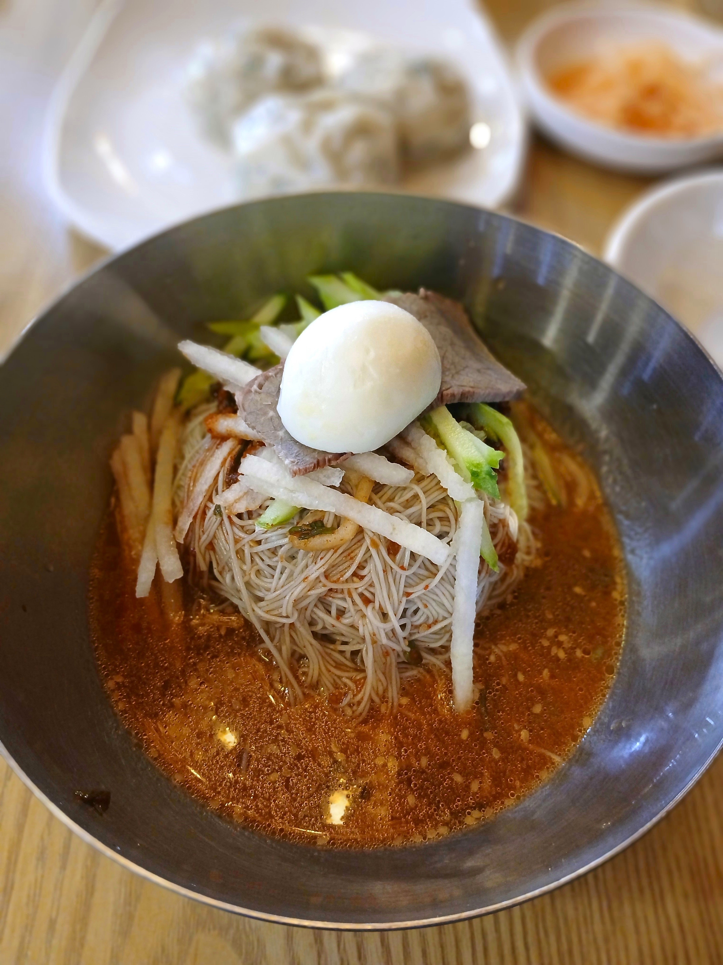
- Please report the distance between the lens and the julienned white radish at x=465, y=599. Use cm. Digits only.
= 25.2
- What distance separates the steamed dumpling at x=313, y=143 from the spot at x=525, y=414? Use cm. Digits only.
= 16.3
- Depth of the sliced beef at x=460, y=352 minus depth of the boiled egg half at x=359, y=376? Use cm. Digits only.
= 4.0
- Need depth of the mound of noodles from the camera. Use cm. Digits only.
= 25.9
